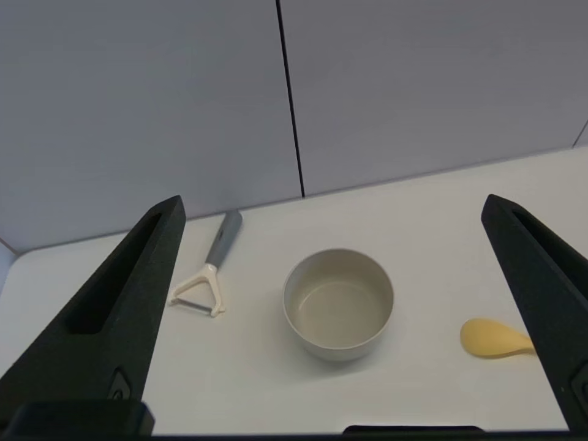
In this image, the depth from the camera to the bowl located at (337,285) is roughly 0.452 meters.
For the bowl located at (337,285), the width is 0.115 meters.
